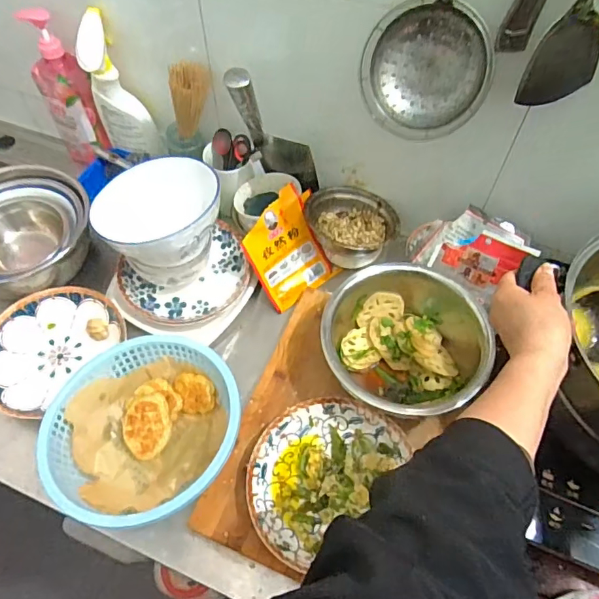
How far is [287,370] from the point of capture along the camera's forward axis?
0.700 metres

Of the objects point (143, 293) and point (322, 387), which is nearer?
point (322, 387)

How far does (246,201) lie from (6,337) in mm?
417

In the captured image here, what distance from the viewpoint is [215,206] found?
0.653 meters

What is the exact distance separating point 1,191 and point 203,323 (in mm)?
397

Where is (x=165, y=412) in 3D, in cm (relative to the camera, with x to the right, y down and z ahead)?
(-17.5, 14.8, 64.1)

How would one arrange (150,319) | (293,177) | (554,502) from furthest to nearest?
(293,177) > (150,319) > (554,502)

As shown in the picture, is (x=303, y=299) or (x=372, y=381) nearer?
(x=372, y=381)

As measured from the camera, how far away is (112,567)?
128.0 centimetres

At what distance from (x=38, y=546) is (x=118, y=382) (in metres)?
0.956

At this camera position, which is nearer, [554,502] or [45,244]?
[554,502]

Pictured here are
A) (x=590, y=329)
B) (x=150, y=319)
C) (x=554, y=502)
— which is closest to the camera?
(x=554, y=502)

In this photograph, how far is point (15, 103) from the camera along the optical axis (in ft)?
3.533

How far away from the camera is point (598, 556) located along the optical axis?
1.749 ft

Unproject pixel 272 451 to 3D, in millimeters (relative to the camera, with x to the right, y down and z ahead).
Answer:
(-34, 191, 617)

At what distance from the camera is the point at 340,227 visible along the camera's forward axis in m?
0.788

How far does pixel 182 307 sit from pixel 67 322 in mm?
177

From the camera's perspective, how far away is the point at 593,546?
1.759 feet

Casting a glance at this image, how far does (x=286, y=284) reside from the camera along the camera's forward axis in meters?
0.775

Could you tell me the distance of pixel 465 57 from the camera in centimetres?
50.1

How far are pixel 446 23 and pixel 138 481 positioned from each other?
24.93 inches

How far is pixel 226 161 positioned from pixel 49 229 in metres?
0.307

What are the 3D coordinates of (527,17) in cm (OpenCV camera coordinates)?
(22.6, -28.0, 48.6)
